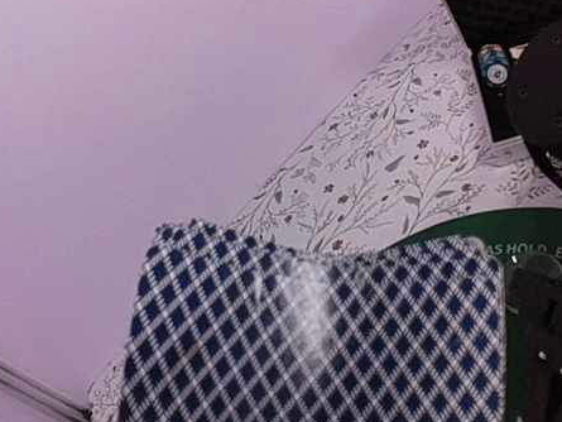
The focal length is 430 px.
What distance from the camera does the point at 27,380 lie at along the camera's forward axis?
1.869 feet

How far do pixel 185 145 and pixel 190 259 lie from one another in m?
0.57

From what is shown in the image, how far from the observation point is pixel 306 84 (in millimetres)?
691

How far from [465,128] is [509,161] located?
9.5cm

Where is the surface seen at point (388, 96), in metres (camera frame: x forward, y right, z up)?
(0.652, 0.169, 0.181)

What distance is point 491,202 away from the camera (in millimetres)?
405

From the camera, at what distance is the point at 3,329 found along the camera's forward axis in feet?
1.79

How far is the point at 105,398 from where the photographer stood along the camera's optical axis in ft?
1.94

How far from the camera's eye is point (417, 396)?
0.06 meters

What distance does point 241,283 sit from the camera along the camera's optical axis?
72 millimetres

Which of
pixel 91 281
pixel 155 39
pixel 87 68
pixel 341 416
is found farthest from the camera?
pixel 91 281

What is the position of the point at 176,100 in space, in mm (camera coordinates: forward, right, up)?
(595, -152, 158)

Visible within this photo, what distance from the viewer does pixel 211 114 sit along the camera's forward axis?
0.63m

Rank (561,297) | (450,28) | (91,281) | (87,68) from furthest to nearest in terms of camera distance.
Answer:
1. (450,28)
2. (91,281)
3. (87,68)
4. (561,297)

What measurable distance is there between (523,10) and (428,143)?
22.9 centimetres

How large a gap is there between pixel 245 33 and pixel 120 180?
28.6 centimetres

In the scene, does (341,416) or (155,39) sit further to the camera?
(155,39)

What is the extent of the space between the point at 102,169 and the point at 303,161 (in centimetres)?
30.6

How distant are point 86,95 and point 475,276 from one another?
1.893 ft

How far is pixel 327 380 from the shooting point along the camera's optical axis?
0.06 meters

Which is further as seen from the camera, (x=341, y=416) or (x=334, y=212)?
(x=334, y=212)

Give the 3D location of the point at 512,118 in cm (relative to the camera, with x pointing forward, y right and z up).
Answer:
(16.2, 9.8, 3.9)

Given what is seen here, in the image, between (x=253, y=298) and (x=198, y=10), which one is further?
(x=198, y=10)
